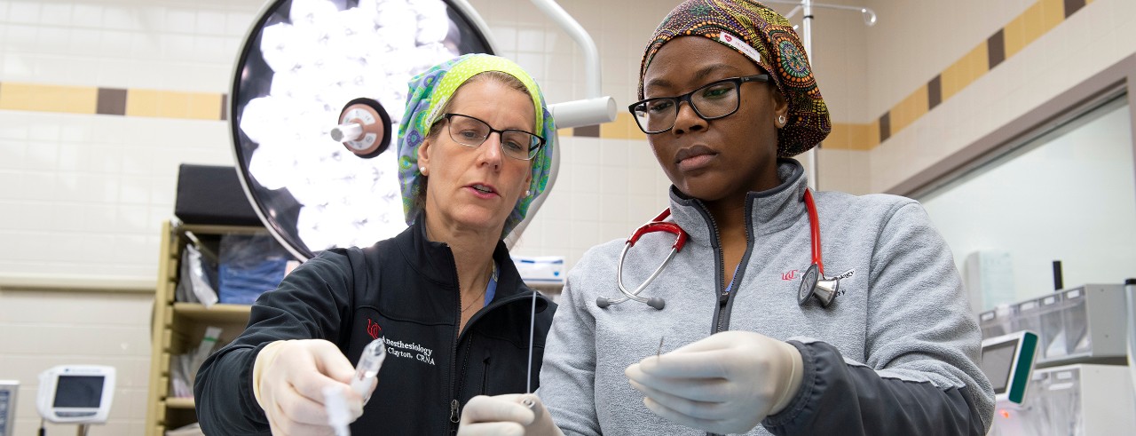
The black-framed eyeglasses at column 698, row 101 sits 1.5 m from the camera.
